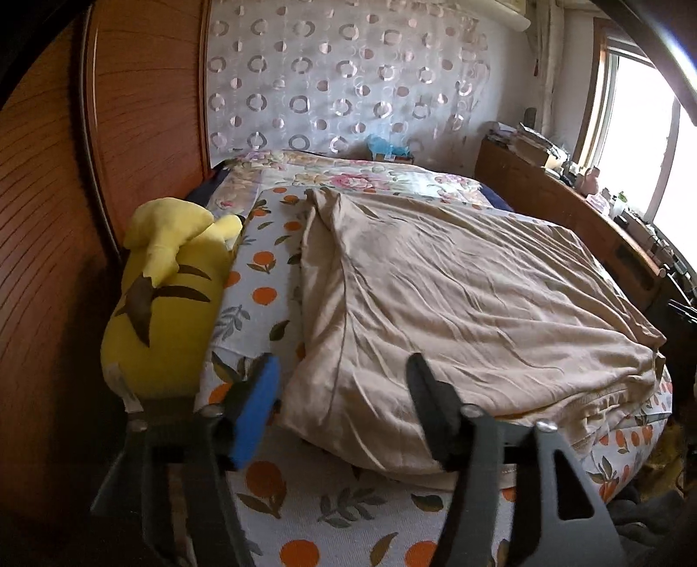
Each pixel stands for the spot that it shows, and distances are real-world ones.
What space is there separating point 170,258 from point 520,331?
1.376 ft

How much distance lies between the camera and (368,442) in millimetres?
120

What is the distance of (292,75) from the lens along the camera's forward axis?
1374mm

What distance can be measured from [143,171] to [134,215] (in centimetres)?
32.9

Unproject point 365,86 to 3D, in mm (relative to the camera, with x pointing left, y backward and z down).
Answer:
(-174, -1483, -1460)

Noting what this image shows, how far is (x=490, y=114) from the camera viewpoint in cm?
160.3

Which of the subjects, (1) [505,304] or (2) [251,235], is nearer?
(1) [505,304]

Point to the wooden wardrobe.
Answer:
(87, 196)

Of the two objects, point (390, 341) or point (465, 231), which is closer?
point (390, 341)

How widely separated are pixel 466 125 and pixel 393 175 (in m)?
1.18

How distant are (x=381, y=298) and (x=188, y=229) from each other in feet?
1.04

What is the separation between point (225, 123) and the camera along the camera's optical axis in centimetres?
154.7

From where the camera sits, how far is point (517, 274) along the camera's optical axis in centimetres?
27.1

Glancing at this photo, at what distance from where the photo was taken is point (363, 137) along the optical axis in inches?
69.60

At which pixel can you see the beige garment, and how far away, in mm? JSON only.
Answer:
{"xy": [458, 297], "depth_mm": 226}

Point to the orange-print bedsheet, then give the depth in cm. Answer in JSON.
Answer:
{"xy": [270, 484], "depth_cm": 10.9}

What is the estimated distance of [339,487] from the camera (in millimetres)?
112

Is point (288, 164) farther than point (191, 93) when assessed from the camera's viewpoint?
Yes

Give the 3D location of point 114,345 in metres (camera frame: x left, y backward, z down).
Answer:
(0.286, -0.245, 0.066)

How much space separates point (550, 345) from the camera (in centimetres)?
19.4

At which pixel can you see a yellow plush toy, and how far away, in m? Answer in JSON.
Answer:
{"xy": [166, 297], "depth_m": 0.287}
